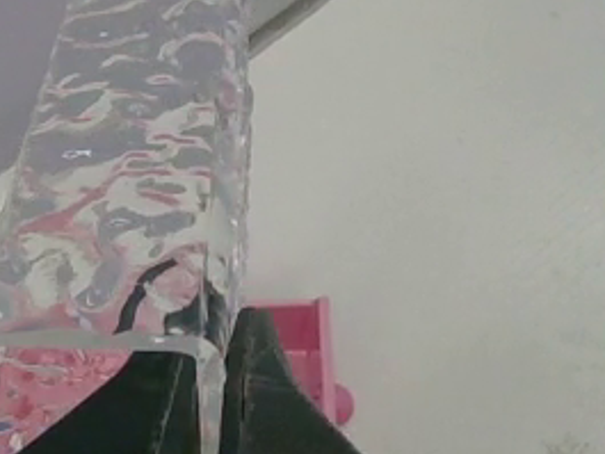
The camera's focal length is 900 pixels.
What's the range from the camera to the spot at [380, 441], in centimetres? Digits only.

42.1

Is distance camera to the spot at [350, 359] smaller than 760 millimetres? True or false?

true

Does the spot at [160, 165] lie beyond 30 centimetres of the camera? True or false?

false

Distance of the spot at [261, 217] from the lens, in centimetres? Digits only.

46.1

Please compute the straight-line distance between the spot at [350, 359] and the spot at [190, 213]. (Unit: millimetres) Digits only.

301

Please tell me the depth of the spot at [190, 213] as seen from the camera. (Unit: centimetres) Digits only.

14.5

